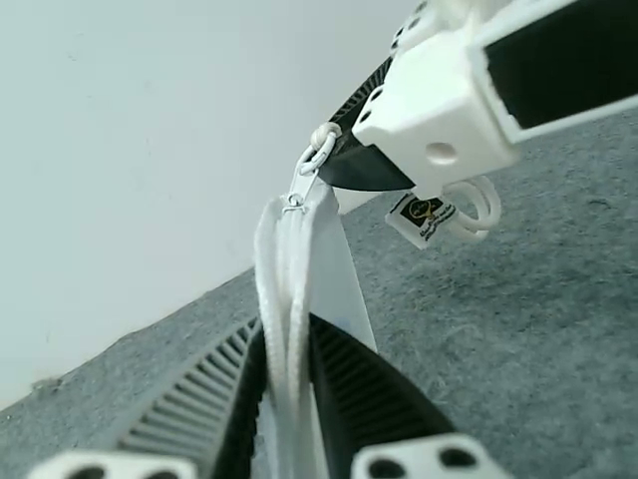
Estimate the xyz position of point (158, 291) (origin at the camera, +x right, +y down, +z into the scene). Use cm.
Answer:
(-20.0, 6.1, 56.1)

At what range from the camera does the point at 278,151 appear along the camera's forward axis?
21.14 inches

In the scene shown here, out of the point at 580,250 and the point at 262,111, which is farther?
the point at 262,111

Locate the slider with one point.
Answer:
(294, 205)

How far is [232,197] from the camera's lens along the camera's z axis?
1.777 feet

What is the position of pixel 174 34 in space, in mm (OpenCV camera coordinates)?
(-141, -204, 443)

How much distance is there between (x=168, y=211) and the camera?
0.520 metres

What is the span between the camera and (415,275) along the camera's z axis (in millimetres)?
373

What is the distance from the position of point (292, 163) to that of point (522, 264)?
0.301 m

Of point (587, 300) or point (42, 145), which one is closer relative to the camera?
point (587, 300)

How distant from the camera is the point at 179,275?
562 millimetres

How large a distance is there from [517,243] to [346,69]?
0.286m

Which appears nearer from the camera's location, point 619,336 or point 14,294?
point 619,336

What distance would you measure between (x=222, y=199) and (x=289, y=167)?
9.0cm

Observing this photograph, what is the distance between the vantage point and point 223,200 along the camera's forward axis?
1.770ft

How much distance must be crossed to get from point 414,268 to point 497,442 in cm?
15.3

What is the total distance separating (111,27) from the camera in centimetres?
42.1

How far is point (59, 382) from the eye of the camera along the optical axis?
1.466ft
